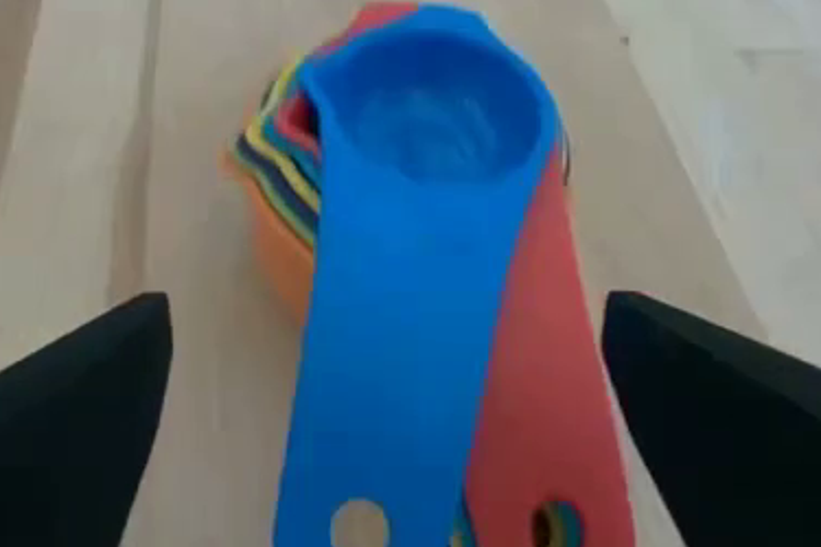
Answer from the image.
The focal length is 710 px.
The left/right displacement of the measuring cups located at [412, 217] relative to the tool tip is 9 mm right.
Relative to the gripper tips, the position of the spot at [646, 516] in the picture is lower.
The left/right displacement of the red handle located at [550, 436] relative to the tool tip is 31 mm right.
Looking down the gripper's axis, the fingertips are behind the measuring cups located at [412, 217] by 32 mm.
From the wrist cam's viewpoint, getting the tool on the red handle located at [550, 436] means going down.
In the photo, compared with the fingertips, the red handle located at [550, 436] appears lower.
